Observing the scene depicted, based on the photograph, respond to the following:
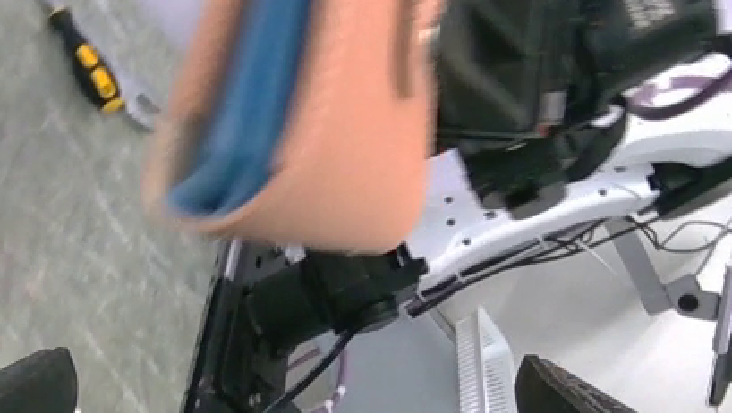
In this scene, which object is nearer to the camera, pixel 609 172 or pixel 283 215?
pixel 283 215

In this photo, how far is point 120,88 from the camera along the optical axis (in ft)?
1.964

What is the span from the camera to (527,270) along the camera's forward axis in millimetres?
1201

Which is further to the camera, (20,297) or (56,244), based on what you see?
(56,244)

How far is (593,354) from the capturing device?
1347 mm

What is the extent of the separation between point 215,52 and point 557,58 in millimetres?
162

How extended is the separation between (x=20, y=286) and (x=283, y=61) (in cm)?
37.7

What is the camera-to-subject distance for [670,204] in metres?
0.581

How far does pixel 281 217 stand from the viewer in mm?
129

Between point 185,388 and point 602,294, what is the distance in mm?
879

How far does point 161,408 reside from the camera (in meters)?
0.495

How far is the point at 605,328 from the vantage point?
1300 mm

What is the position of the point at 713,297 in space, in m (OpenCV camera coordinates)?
(0.413, 0.111, 0.936)

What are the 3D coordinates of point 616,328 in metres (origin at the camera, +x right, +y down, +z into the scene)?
(0.417, 0.205, 1.300)

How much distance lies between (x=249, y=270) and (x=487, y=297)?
2.142 ft

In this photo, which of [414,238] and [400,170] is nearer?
[400,170]

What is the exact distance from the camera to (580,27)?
12.82 inches

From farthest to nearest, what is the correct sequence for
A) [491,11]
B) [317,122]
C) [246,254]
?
[246,254], [491,11], [317,122]

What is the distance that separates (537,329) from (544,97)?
109.8cm

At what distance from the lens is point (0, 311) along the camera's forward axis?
0.419 metres

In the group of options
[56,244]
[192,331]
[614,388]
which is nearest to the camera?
[56,244]

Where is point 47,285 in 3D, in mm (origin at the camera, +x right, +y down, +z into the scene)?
(-195, 48, 460)
